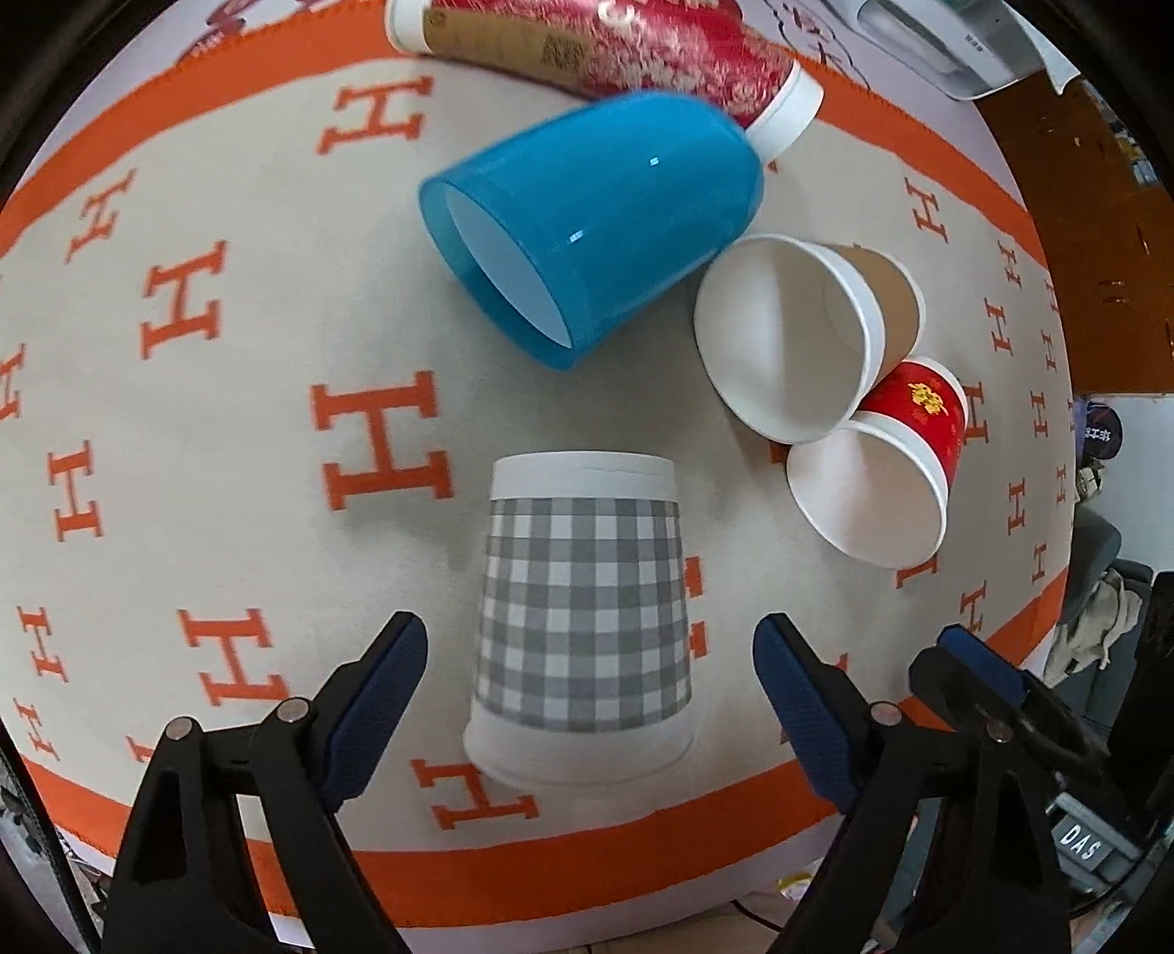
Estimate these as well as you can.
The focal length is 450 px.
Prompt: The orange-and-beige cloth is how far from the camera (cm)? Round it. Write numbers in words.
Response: Thirteen centimetres.

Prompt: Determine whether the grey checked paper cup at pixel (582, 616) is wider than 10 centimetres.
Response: No.

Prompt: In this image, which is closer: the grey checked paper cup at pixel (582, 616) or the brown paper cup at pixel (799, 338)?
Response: The grey checked paper cup.

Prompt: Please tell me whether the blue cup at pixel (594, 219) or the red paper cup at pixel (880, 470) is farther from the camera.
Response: The red paper cup.

